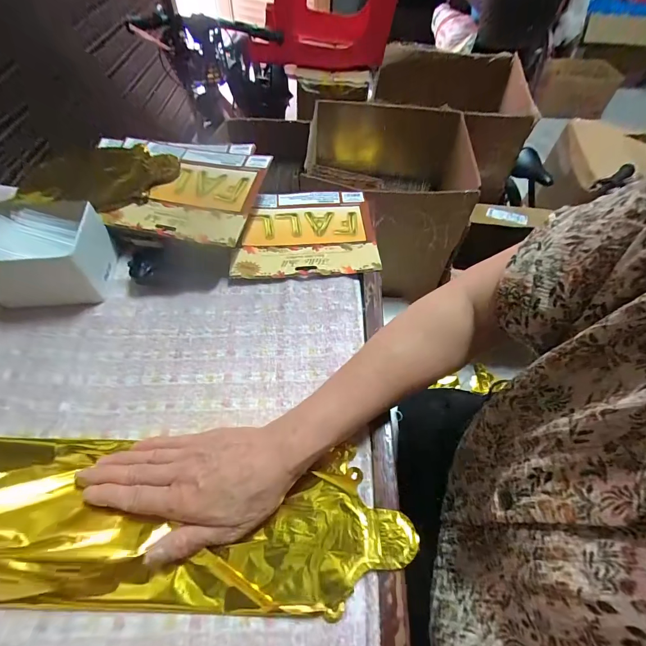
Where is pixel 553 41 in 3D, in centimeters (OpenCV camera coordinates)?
(124.1, -151.6, 189.0)

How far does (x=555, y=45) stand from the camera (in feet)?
6.31

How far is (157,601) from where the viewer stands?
0.895 ft

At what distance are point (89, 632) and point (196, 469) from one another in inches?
5.22

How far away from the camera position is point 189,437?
332mm

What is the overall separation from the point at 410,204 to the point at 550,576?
78.9 centimetres

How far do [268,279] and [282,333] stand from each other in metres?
0.08

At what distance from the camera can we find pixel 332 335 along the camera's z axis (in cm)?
40.5

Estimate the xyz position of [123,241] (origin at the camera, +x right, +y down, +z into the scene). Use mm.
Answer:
(-263, -107, 463)

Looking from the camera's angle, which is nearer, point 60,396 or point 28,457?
point 28,457

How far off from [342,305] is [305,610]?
29.1 centimetres

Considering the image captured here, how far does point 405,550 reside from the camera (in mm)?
278

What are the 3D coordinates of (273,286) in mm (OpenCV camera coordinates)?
(-63, -46, 446)

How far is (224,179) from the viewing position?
47.4 centimetres

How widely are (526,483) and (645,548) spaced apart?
7.7 cm

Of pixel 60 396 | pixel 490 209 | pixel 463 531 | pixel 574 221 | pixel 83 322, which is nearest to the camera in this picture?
pixel 574 221

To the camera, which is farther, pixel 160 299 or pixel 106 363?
pixel 160 299

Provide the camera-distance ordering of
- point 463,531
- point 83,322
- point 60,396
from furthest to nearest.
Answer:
point 83,322 → point 60,396 → point 463,531

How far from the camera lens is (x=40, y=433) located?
343 millimetres

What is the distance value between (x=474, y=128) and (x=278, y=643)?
134.2 centimetres

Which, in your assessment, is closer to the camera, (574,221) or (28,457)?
(574,221)

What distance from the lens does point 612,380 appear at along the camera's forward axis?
8.83 inches

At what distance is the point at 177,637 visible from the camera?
0.26 metres
